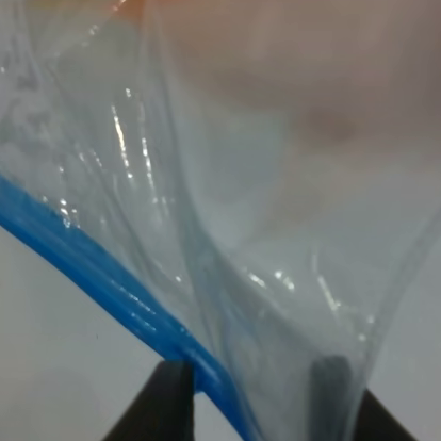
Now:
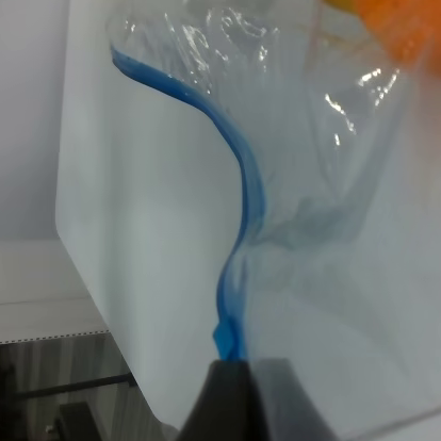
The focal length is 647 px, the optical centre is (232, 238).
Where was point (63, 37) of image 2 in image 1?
out of view
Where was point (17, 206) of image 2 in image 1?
out of view
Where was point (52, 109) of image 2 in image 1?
out of view
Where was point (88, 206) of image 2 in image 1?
out of view
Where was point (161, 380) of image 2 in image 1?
out of view
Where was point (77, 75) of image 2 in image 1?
out of view
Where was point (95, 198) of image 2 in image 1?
out of view
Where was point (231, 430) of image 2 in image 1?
on the gripper
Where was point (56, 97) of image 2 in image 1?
out of view
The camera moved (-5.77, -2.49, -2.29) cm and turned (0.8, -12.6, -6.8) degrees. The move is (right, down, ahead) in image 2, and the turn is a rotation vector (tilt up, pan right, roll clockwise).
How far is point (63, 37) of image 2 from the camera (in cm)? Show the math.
Match in image 1: out of view, so can't triangulate
Estimated depth ≈ 67.7 cm
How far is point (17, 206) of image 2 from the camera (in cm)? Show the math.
Match in image 1: out of view, so can't triangulate
Estimated depth ≈ 80.0 cm
